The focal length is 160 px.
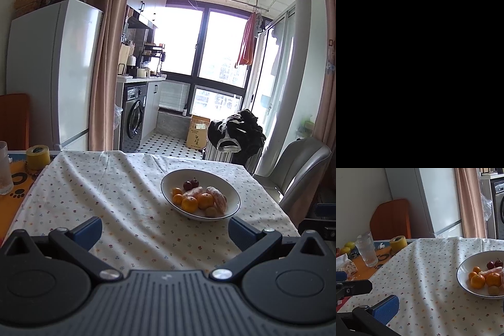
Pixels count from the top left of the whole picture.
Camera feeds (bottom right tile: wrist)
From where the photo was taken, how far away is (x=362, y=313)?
0.085m

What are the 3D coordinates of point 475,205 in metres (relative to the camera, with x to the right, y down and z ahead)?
(0.484, -0.424, 1.362)

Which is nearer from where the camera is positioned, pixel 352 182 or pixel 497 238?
pixel 352 182

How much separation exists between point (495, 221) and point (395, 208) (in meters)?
1.103

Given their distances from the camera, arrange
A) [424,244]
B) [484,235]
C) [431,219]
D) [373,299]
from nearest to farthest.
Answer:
1. [373,299]
2. [424,244]
3. [431,219]
4. [484,235]

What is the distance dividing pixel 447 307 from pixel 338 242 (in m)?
1.279

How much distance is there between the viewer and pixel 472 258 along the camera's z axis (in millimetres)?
482

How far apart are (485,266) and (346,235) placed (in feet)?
4.222

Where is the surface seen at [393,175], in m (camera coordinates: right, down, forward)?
(-0.261, -0.686, 1.358)

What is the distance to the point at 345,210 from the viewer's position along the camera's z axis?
1329 mm

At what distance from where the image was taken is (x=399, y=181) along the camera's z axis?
1316mm

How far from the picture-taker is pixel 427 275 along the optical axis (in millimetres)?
532

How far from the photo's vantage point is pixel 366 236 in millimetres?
696

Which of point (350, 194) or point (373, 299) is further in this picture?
point (350, 194)

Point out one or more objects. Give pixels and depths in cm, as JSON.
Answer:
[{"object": "yellow tape roll", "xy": [398, 243], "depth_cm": 75.8}, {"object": "flower-print tablecloth", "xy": [428, 279], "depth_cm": 51.1}]

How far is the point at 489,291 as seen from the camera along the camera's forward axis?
360 mm

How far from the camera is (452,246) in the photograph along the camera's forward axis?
666 millimetres

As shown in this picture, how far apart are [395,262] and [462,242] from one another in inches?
11.28
